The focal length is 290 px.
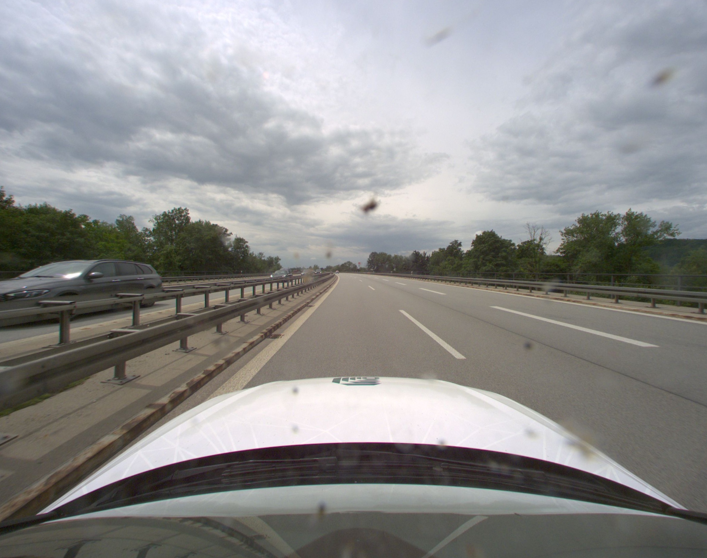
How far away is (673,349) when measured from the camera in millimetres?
5015

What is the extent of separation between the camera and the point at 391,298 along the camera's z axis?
14.8 metres

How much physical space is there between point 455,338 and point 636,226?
71386 millimetres

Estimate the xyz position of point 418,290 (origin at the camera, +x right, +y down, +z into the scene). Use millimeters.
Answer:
(4527, 781, 20265)

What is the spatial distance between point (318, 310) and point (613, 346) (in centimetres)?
826

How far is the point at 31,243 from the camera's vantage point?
25.3 metres

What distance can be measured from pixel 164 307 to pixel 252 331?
4227 millimetres

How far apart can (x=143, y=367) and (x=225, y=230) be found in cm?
7463

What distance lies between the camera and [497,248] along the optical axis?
1954 inches

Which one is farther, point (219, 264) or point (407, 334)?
point (219, 264)

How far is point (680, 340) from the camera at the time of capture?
570 centimetres

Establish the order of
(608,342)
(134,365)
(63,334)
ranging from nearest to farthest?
(134,365), (63,334), (608,342)

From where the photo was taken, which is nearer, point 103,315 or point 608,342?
point 608,342

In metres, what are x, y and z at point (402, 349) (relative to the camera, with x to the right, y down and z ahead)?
(0.91, 1.27, 5.36)

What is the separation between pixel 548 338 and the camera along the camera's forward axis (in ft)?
19.6

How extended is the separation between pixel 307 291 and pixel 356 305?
21.3 ft

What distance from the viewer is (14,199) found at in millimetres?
27176

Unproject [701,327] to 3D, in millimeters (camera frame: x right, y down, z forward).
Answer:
(8088, 1110, 6792)

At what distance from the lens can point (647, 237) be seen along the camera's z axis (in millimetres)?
53333

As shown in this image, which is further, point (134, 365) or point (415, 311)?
point (415, 311)

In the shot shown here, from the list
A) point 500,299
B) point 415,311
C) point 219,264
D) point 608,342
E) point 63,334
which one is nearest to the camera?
point 63,334

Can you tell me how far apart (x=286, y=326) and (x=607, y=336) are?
7.29 metres

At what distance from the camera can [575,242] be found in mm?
61770
